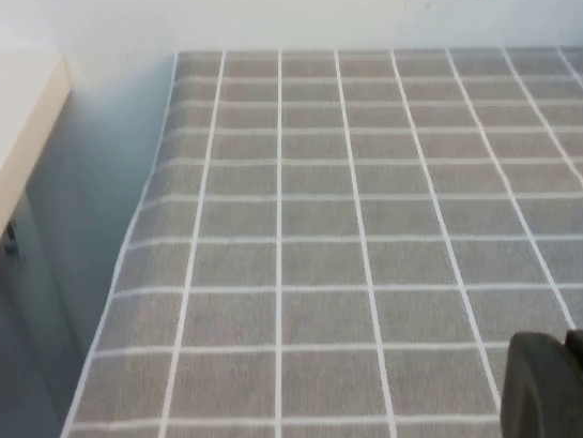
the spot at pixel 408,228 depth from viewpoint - 39 centimeters
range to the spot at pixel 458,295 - 34 centimeters
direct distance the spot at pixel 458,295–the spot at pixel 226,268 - 13 centimeters
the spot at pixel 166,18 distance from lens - 55 centimeters
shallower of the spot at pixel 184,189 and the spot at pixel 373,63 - the spot at pixel 184,189
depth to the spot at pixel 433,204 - 40 centimeters
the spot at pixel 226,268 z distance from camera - 36 centimeters
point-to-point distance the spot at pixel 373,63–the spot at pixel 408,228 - 22 centimeters
